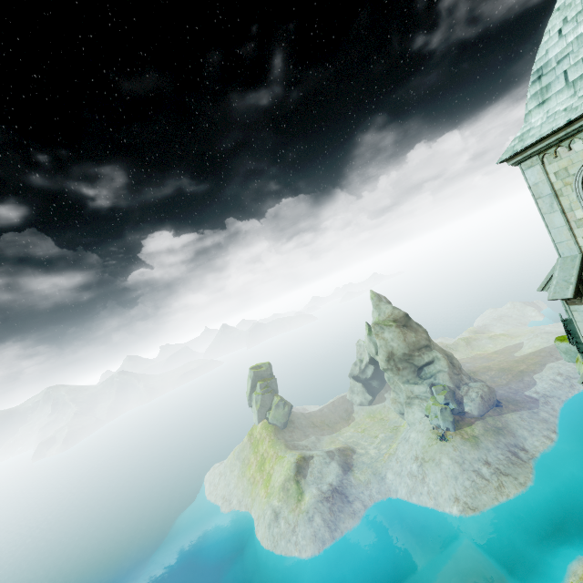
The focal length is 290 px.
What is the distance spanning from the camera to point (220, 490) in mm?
75438

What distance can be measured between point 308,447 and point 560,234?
71965 mm

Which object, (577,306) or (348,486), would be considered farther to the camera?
(348,486)

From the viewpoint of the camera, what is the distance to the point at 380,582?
42750 millimetres

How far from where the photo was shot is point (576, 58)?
10383mm

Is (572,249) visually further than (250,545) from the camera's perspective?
No

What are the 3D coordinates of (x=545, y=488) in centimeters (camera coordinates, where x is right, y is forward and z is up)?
(3778, 4341, -2937)

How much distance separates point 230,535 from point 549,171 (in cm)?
8168

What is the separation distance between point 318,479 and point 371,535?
1308 centimetres

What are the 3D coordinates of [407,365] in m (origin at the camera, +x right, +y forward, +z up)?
(25.95, 65.12, -16.59)

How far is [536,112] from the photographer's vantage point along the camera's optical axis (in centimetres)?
1178

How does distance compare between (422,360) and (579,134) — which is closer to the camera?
(579,134)

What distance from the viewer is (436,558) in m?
42.0

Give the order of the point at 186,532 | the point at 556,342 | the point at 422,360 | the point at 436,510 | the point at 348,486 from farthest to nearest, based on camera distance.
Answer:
1. the point at 186,532
2. the point at 422,360
3. the point at 348,486
4. the point at 436,510
5. the point at 556,342

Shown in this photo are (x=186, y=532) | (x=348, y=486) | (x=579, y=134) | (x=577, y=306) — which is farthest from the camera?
(x=186, y=532)

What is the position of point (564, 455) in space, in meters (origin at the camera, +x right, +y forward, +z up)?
(44.05, 47.06, -26.55)

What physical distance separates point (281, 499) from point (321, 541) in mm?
10732

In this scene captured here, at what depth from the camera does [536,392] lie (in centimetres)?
6106

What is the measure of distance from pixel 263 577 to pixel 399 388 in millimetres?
43206

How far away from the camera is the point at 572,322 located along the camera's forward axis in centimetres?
1271

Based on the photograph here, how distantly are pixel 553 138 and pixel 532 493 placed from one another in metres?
54.8

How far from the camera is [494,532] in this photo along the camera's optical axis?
4116 cm

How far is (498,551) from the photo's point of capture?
39625mm
